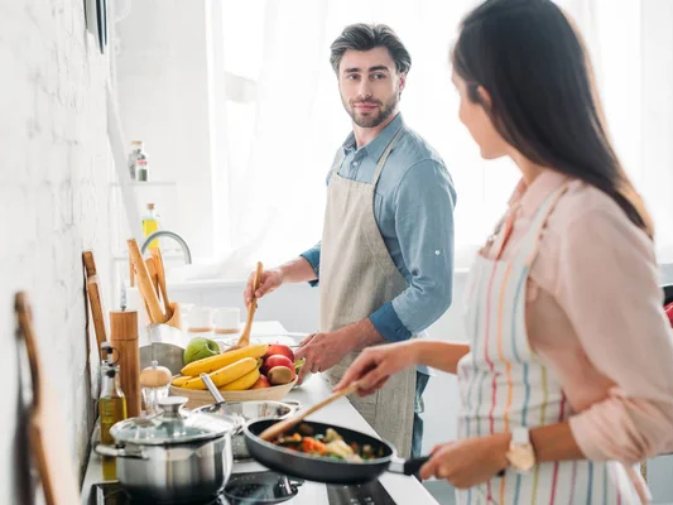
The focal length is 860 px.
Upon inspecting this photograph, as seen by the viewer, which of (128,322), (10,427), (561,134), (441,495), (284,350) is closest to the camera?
(10,427)

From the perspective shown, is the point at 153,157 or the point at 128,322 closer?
the point at 128,322

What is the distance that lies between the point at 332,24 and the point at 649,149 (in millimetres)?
1716

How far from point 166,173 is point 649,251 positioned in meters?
3.09

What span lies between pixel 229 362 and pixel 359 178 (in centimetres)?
76

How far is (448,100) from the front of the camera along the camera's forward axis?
4.00 m

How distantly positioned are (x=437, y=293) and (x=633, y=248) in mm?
1209

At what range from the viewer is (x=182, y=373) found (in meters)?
1.93

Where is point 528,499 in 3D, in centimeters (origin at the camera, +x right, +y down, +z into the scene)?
(26, 34, 117)

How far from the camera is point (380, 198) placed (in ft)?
7.74

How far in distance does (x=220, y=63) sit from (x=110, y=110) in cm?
99

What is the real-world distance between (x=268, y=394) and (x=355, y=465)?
2.58ft

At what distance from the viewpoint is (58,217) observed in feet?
4.12

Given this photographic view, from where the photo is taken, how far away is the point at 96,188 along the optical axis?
224 cm

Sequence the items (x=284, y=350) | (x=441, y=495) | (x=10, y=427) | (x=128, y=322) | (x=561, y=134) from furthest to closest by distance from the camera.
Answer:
(x=441, y=495) > (x=284, y=350) > (x=128, y=322) > (x=561, y=134) > (x=10, y=427)

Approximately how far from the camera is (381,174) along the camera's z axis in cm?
239

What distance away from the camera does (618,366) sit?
0.99 meters

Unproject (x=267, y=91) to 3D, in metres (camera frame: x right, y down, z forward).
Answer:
(-0.31, -0.72, 3.85)

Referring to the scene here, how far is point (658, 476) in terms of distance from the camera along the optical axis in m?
3.63

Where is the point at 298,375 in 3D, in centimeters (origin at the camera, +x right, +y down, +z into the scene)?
(-9, 30, 212)

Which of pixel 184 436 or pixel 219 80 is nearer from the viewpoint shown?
pixel 184 436

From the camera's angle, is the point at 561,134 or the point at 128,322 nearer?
the point at 561,134

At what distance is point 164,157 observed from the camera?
3.85 metres
